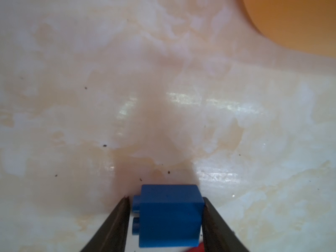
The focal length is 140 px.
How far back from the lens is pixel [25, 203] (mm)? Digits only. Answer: 90
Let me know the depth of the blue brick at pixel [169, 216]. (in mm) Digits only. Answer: 84
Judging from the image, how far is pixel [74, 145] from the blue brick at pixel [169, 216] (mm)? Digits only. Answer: 69
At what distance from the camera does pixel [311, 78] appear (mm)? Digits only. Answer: 90
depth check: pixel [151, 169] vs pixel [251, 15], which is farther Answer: pixel [151, 169]
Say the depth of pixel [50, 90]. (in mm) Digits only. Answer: 76
